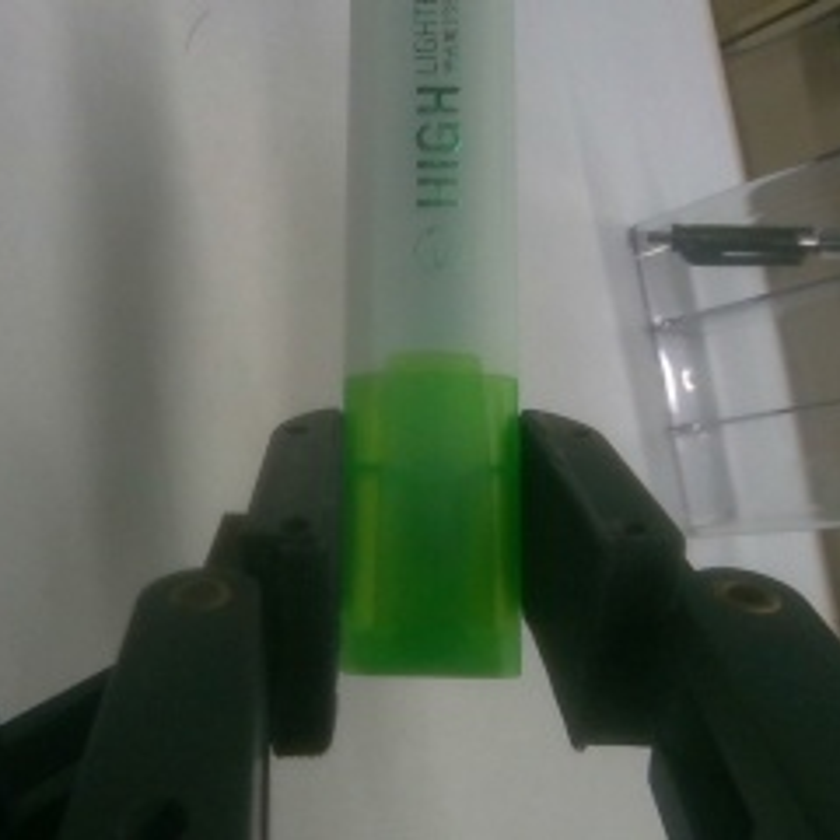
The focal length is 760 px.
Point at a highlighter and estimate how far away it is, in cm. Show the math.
Location: (432, 232)
Edges: (348, 337), (516, 337)
Apparent size = 516 - 348 = 168 px
Actual size: about 2.0 cm
Depth = focal length * actual size / apparent size = 760 * 2.0 / 168 = 9.0 cm
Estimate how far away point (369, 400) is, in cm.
9.0
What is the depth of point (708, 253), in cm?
28.4
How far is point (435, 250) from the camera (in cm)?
9.1
